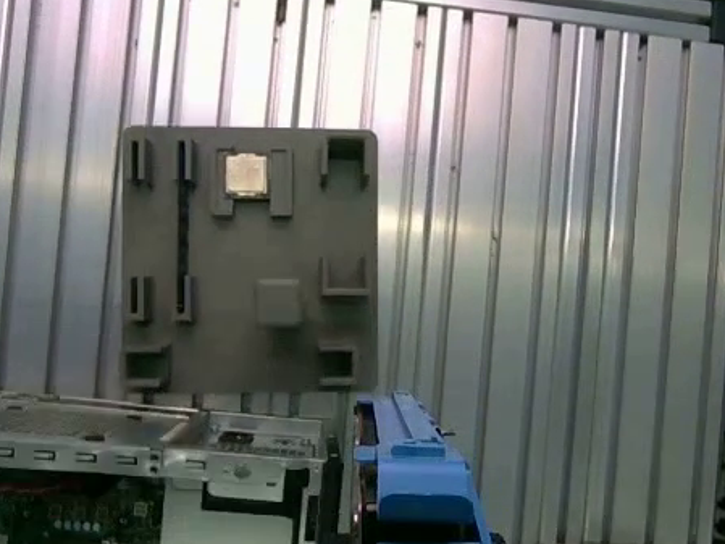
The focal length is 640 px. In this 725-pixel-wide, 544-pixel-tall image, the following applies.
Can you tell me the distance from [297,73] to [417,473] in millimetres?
478

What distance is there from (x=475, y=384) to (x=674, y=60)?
340 millimetres

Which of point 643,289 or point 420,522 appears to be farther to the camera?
point 643,289

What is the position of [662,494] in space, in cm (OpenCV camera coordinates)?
(26.3, 19.5, 54.3)

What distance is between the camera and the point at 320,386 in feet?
1.716

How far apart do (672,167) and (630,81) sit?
0.277 ft

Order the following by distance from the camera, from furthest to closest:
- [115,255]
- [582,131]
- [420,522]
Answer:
[582,131]
[115,255]
[420,522]

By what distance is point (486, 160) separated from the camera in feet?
1.830

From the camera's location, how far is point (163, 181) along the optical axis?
52.8 centimetres

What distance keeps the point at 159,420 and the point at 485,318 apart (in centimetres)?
27.6

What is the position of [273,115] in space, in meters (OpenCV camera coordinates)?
(-0.074, -0.131, 0.547)

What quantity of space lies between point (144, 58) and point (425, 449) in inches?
19.64

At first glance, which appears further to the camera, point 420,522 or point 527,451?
point 527,451

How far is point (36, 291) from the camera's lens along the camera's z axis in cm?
52.1

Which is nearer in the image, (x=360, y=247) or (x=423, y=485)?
(x=423, y=485)

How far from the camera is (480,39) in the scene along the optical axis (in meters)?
0.567

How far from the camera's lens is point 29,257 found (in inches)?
20.59

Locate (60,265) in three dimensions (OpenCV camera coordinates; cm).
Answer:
(-24.8, -0.5, 52.7)

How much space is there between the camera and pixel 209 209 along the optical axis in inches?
20.76

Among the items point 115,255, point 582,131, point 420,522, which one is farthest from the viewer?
point 582,131

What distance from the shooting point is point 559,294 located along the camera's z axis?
552 mm

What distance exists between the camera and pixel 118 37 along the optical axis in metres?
0.545

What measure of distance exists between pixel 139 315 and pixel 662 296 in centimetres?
44.2
